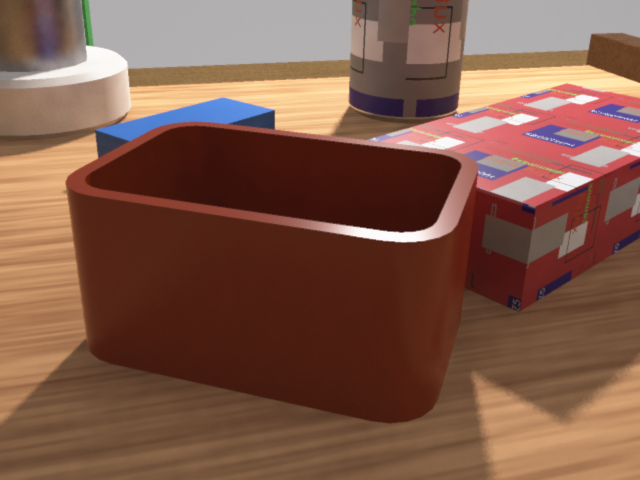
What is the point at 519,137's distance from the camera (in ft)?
1.03

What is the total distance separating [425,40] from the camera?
1.472ft

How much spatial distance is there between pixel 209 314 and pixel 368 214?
78 millimetres

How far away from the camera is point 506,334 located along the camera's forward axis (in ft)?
0.81

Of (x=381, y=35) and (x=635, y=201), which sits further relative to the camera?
(x=381, y=35)

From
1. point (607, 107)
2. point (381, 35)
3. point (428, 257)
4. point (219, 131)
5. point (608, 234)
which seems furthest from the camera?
point (381, 35)

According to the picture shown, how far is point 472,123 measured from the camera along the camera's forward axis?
0.33 metres

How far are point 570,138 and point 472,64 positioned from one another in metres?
4.93

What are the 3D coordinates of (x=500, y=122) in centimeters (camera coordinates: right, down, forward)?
(8.2, -5.3, 33.4)

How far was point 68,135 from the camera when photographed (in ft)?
1.43

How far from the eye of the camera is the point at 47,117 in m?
0.42

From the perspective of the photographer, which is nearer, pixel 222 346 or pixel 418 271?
pixel 418 271

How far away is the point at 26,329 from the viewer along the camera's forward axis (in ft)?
0.80

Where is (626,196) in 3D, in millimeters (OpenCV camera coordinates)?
(122, -17, 294)

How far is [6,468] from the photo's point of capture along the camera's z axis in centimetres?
18.6

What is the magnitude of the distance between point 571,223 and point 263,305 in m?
0.13

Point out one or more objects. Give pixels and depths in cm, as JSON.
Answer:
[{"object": "bin", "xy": [275, 273], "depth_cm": 19.6}]

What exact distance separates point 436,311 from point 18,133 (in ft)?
1.03
